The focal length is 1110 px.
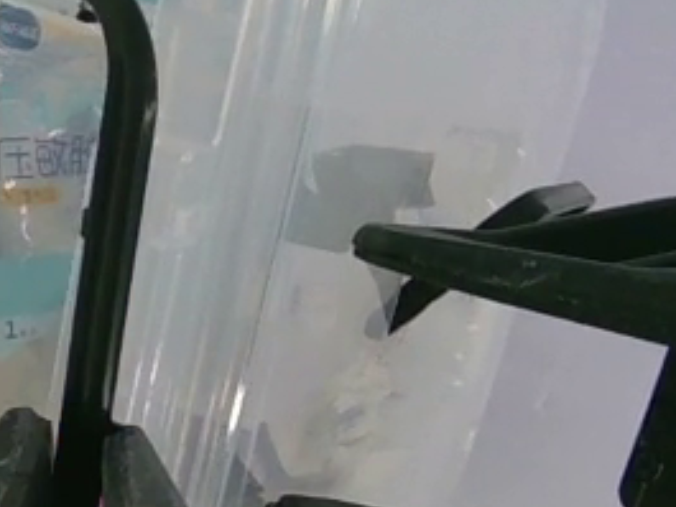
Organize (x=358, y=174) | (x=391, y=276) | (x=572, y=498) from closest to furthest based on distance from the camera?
(x=358, y=174), (x=391, y=276), (x=572, y=498)

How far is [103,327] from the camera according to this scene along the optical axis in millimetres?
138

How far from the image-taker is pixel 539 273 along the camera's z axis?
0.563 ft

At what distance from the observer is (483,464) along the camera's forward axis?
36.67 inches

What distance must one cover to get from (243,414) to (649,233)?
8.6 cm

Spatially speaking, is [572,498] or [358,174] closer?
[358,174]

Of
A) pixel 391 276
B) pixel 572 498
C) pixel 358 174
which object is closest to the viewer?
pixel 358 174

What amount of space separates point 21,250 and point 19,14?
0.154 ft

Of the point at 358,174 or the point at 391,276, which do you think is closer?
the point at 358,174

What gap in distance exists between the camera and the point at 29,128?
21.7 cm

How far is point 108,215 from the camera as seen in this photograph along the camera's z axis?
137 millimetres

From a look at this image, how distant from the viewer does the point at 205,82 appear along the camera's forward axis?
0.146 metres

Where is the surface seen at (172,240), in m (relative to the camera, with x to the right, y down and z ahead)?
(-0.022, -0.002, 0.146)

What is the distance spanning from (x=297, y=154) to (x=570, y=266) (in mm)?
47

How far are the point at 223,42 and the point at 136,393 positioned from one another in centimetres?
4.8

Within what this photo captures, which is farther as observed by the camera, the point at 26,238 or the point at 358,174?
the point at 26,238

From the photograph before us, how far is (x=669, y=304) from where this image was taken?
0.552 feet

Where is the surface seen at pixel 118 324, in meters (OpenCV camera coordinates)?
(-0.028, 0.009, 0.139)

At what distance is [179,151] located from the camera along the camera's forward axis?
14.7 centimetres

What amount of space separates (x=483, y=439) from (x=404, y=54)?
0.778m

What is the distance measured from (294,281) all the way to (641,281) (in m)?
0.049

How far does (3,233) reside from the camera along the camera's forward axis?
21.7 centimetres

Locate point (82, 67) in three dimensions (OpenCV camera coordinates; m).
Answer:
(-0.052, -0.038, 0.220)
